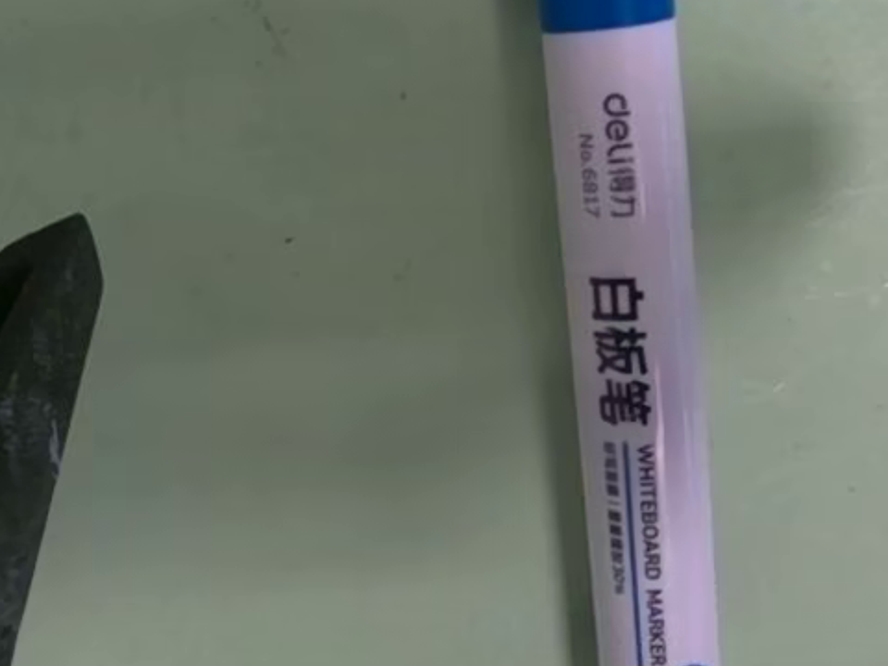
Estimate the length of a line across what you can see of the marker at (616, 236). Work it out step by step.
Physical size ≈ 1.5 cm
Endpoints: (563, 240), (689, 232)
Size in the image = √((689 − 563)² + (240 − 232)²) = 126 px
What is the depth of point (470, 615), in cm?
16.8
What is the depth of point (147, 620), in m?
0.17
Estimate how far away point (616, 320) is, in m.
0.14
